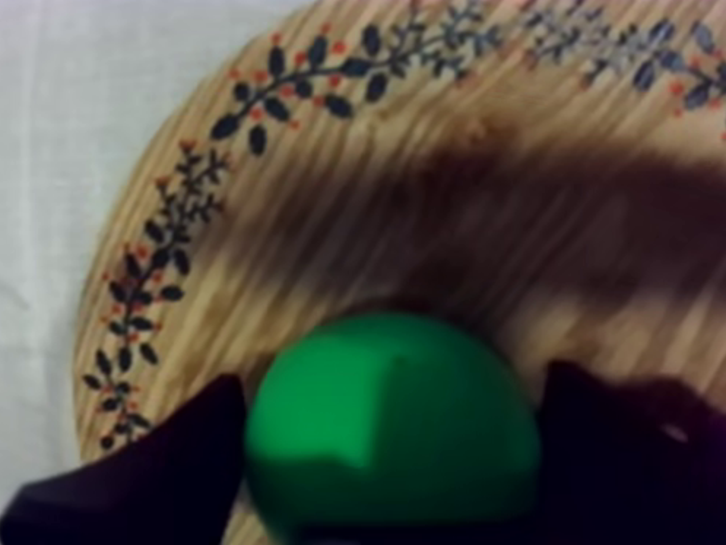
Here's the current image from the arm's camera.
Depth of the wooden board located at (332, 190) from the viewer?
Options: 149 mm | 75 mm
149 mm
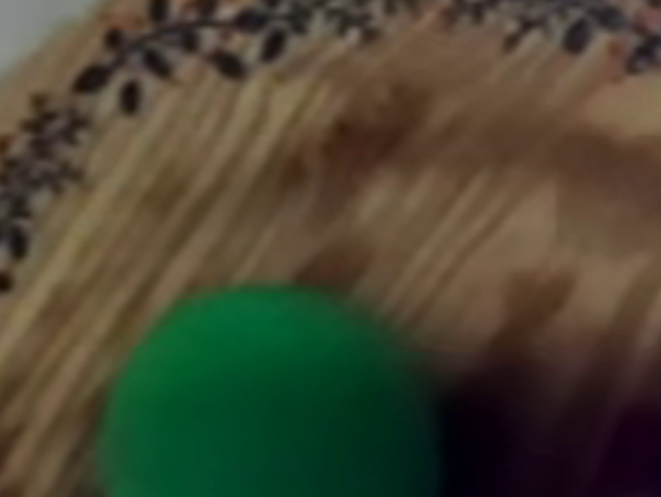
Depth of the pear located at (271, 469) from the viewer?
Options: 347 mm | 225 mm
225 mm
